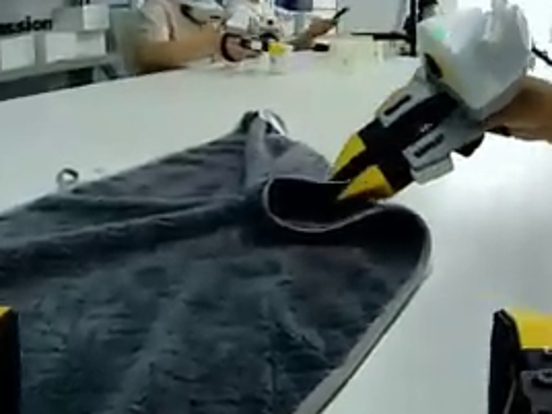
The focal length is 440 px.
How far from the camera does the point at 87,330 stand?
0.754ft

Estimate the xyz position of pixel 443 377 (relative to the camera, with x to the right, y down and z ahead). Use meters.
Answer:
(0.088, 0.095, 0.209)

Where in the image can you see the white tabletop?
(532, 239)

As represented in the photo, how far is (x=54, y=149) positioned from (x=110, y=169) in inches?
5.24

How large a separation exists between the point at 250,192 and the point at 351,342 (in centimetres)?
18.4

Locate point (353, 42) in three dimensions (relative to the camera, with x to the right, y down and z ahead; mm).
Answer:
(269, -561, 1405)

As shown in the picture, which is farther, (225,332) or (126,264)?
(126,264)

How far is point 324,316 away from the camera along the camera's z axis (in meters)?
0.25

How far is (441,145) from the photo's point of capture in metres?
0.33

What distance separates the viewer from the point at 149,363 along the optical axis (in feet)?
0.69

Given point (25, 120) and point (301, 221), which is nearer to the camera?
point (301, 221)

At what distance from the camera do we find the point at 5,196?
0.39 meters

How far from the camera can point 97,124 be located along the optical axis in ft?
2.18

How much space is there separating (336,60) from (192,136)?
3.078 feet

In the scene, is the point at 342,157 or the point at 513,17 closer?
the point at 513,17

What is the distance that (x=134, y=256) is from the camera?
307 mm

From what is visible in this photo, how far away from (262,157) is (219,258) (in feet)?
0.72

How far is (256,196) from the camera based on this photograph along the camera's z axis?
37.5 cm
